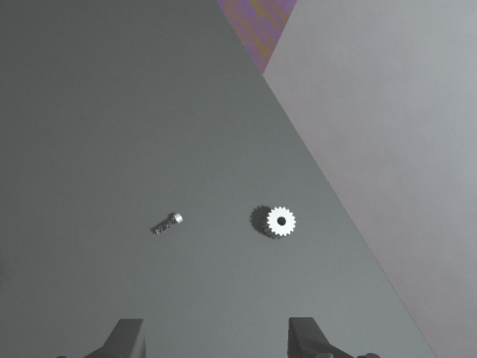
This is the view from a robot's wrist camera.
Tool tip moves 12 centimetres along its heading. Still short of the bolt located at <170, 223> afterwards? yes
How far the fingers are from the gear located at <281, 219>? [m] 0.230 metres
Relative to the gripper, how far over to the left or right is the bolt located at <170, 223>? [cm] left by 4.4 centimetres
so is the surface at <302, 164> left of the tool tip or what no
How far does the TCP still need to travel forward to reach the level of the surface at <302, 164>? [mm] 269 millimetres
